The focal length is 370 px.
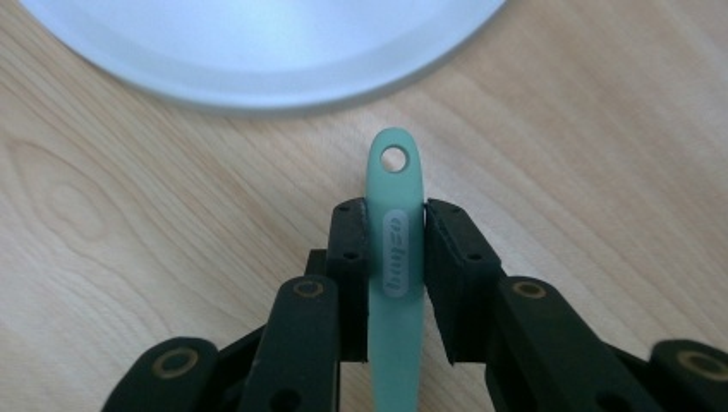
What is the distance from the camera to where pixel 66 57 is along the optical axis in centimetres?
12.8

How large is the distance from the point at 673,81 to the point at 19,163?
0.23 m

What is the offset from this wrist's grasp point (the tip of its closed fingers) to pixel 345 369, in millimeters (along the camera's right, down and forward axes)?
(-14, 44, 6)

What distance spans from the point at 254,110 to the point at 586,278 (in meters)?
0.13

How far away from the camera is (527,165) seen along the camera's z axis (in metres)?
0.13

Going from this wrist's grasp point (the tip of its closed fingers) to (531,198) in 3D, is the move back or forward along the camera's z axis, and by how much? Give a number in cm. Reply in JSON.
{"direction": "forward", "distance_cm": 1.8}

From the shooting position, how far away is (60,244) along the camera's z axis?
12.7 cm

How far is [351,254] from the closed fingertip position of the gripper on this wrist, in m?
0.04

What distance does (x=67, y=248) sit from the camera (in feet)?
0.41

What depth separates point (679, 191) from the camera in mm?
131

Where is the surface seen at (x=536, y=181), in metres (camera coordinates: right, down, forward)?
(0.061, -0.009, 0.130)

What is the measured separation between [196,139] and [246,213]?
0.03 meters

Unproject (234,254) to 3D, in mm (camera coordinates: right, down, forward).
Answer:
(-44, 16, 128)

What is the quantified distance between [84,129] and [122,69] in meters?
0.03

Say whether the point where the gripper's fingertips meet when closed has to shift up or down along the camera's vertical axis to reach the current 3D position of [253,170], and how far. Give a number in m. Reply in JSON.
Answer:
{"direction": "up", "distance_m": 0.021}

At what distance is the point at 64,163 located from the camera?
12.7 cm

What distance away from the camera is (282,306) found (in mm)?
66

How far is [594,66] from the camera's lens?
0.13 metres

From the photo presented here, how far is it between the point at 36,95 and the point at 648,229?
0.716 feet

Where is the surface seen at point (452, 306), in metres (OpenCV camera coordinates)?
(0.019, 0.021, 0.079)

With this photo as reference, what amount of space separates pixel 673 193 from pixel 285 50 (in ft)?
0.47

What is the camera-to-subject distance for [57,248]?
0.415ft
